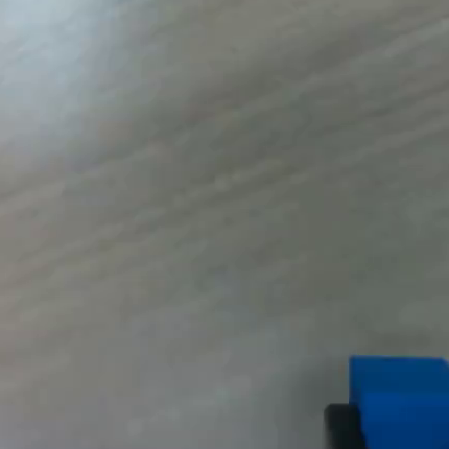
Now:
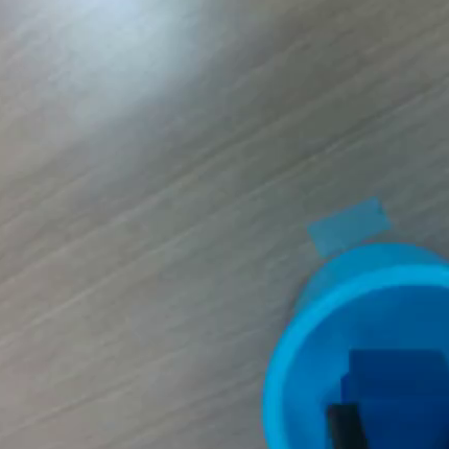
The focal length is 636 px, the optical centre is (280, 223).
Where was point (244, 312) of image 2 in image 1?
out of view
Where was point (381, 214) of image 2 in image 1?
out of view
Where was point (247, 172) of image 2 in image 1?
out of view
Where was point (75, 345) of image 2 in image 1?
out of view
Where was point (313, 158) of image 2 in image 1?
out of view
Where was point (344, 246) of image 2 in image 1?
out of view
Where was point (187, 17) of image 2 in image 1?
out of view
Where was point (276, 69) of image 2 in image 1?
out of view
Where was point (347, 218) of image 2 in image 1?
out of view
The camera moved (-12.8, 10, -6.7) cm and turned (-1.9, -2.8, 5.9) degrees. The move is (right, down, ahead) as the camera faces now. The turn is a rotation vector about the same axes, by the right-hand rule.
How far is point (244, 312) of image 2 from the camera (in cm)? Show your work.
Same point in image 1: out of view, so can't triangulate
Depth by eye ≈ 28.7 cm
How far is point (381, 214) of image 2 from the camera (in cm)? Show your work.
Same point in image 1: out of view, so can't triangulate
Depth by eye ≈ 27.7 cm
